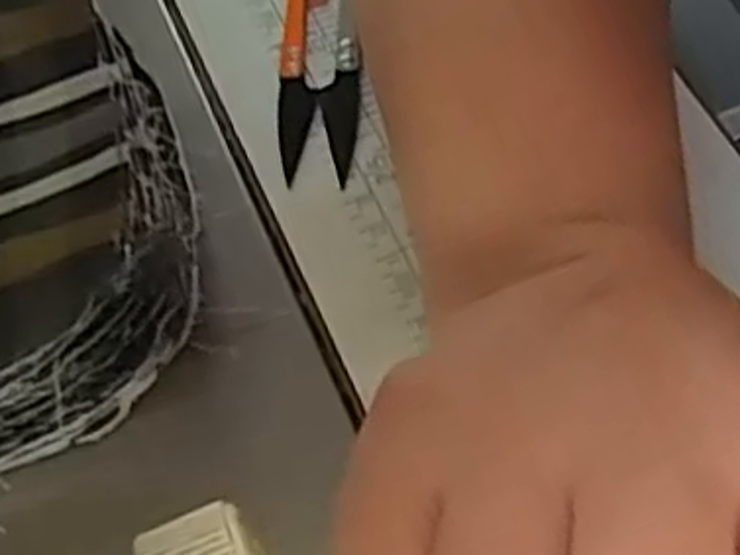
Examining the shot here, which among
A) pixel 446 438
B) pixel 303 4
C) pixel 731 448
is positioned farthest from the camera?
pixel 303 4

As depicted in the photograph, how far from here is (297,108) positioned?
327mm

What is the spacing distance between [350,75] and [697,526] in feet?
0.654

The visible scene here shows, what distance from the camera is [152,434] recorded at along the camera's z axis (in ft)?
0.976

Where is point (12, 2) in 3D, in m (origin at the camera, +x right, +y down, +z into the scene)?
(-0.090, -0.070, 0.308)

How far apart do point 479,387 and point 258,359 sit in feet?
0.364

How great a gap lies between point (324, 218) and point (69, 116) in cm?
6.7

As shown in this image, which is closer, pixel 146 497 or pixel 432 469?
pixel 432 469

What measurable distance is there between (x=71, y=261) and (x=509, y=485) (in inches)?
5.12

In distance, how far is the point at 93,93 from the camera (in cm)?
29.6

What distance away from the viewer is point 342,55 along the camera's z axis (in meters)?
0.327

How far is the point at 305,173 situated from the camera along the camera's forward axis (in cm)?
31.6

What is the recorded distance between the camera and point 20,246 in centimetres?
27.9

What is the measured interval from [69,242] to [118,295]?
20 millimetres

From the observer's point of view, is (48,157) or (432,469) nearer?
(432,469)

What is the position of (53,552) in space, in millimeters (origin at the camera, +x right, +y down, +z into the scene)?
(-75, 66, 298)

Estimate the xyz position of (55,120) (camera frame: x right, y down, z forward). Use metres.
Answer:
(-0.077, -0.039, 0.297)

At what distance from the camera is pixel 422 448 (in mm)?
188

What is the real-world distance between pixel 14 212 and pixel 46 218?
0.010 meters

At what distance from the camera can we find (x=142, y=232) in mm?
268

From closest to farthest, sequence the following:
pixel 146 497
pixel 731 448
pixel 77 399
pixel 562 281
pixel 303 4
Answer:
pixel 731 448
pixel 562 281
pixel 77 399
pixel 146 497
pixel 303 4

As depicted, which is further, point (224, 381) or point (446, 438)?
point (224, 381)

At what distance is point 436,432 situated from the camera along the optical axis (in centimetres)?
18.9
